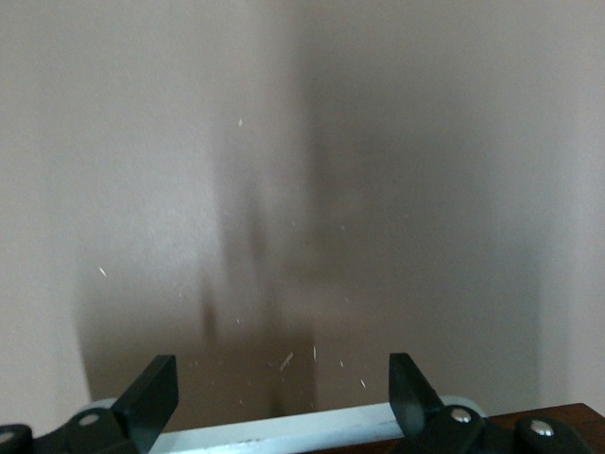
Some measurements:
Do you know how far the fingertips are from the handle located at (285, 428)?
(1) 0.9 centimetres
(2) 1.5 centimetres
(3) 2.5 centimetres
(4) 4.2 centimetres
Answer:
3
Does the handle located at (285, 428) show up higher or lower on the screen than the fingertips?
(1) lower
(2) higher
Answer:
1
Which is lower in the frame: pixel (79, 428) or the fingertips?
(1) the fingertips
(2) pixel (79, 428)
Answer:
2
